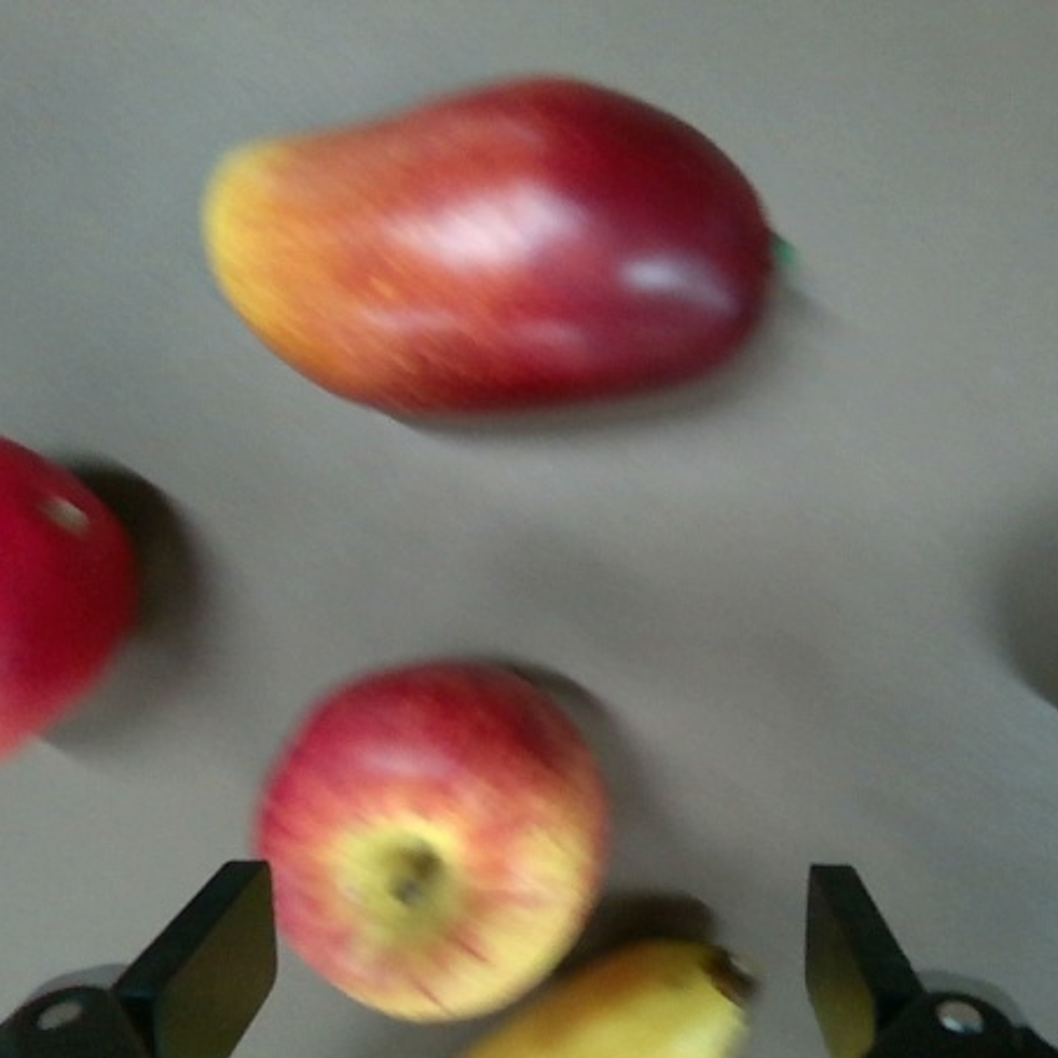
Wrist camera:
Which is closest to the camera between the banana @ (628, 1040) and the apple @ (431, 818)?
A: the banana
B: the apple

B: the apple

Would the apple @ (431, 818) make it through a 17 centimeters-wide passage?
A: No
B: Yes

B: Yes

